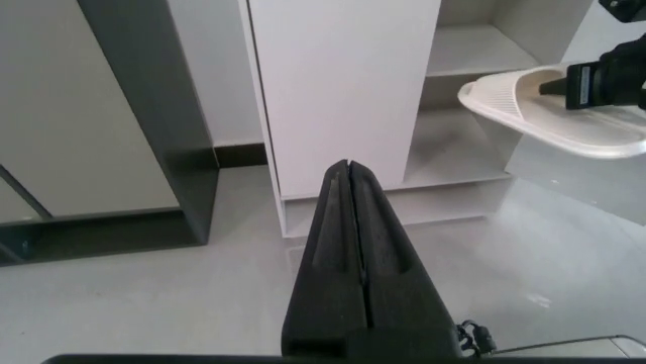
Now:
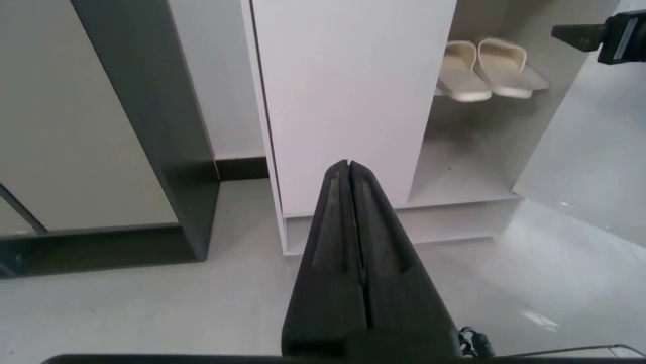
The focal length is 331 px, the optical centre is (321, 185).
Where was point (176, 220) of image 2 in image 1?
[177, 205]
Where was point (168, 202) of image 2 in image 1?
[169, 188]
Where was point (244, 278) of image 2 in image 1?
[245, 260]
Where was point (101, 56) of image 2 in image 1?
[100, 41]
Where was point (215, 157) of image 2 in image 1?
[214, 144]
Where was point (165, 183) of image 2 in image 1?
[165, 167]
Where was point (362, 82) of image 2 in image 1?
[355, 63]
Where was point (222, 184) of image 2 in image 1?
[221, 171]
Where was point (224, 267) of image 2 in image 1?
[225, 250]
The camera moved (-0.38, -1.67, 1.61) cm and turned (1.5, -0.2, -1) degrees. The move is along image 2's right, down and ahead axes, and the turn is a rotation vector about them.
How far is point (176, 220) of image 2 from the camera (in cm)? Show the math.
Match in image 1: (177, 205)
Lens distortion: small
Corrected for the turn = (177, 205) rotated by (-1.5, 0.2, 1) degrees = (178, 211)
Shift in y = 211 − 220 = -9 px, too small to triangulate
Depth ≈ 59.9 cm
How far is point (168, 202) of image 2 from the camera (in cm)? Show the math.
Match in image 1: (169, 188)
Lens distortion: small
Corrected for the turn = (169, 188) rotated by (-1.5, 0.2, 1) degrees = (170, 194)
Shift in y = 194 − 202 = -8 px, too small to triangulate
Depth ≈ 56.5 cm
